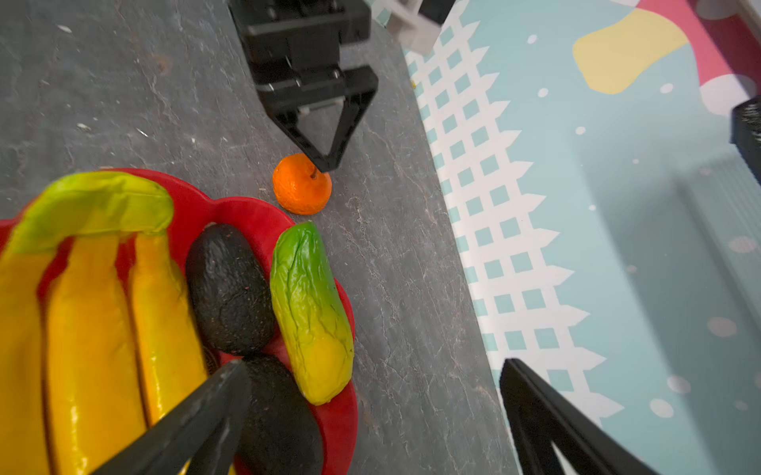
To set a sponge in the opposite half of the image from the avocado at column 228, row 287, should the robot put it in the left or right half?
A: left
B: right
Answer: B
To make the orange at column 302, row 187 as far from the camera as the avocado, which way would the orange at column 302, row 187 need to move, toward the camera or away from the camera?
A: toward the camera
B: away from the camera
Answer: A
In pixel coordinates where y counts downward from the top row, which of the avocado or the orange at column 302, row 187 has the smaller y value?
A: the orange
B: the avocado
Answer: A
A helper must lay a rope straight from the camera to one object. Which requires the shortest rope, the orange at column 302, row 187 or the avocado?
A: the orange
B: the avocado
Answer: B
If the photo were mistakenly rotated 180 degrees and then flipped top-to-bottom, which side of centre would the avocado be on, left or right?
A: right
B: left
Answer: A
